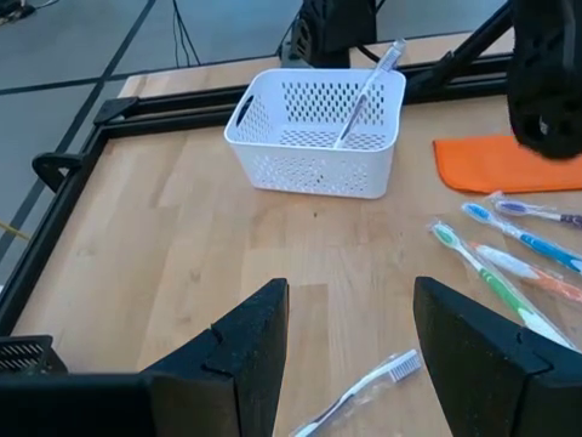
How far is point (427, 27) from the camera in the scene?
7.247 ft

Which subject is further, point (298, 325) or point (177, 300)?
point (177, 300)

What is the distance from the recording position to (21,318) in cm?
44.8

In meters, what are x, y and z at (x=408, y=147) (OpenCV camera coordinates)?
(0.153, -0.092, 0.504)

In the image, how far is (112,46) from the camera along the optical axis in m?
2.83

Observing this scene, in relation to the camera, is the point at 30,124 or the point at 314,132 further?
the point at 30,124

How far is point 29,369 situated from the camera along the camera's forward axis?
39.1 centimetres

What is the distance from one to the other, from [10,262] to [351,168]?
5.953 feet

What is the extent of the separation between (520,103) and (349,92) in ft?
0.92

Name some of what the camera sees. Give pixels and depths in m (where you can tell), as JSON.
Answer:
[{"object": "orange lid", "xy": [515, 164], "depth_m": 0.447}, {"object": "white mesh basket", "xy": [315, 131]}]

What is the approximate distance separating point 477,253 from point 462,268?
25 millimetres

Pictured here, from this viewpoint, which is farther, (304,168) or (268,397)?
(304,168)

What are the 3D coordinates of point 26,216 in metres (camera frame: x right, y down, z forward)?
(-1.227, -0.008, 1.879)

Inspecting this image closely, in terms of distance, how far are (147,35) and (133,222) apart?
9.207ft

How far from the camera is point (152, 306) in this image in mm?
426

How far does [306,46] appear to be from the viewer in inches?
20.53

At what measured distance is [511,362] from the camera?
6.0 cm

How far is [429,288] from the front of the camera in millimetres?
94
